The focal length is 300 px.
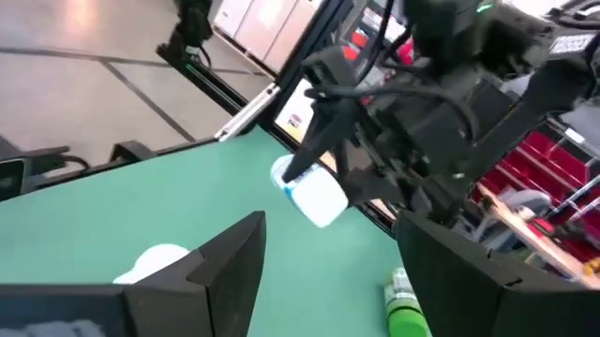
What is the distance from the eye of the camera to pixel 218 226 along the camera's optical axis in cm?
35.2

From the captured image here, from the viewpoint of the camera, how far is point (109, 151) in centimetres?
35.9

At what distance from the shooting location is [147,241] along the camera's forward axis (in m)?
0.284

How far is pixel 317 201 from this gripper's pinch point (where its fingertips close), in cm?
14.9

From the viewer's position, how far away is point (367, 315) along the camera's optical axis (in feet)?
1.249

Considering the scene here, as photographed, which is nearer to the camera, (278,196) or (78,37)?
(278,196)

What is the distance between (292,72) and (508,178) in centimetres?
359.2

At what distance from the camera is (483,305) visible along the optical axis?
62 mm

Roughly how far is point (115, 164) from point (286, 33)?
332.1cm

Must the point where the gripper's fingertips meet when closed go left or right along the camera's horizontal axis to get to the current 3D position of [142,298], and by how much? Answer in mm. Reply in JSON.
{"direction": "left", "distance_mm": 31}

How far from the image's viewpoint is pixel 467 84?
25.4cm

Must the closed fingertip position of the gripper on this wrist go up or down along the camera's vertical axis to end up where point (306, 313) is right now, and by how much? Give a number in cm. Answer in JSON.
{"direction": "down", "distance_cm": 13.8}

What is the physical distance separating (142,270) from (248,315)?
12.6cm

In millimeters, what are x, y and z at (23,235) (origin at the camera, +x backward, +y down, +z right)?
(-227, 50, -210)

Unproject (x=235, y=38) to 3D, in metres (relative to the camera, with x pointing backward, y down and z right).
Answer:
(-3.420, -1.489, -0.742)

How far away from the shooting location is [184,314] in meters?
0.049

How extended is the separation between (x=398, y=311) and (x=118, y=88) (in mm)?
2173

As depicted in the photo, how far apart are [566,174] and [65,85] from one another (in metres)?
4.409

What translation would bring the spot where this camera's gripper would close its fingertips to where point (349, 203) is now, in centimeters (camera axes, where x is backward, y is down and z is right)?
(-17.0, 1.3, 3.4)

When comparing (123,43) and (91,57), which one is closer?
(91,57)

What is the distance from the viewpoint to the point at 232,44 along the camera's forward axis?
3.471 m

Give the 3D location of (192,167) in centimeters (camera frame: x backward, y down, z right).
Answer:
(-40.5, -0.4, -14.6)

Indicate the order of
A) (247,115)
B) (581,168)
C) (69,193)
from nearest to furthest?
(69,193) < (247,115) < (581,168)

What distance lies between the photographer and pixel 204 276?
0.061 meters

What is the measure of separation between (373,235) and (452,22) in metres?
0.402

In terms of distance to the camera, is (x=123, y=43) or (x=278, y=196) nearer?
(x=278, y=196)

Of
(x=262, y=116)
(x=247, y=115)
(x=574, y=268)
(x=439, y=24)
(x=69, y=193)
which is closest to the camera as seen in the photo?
(x=439, y=24)
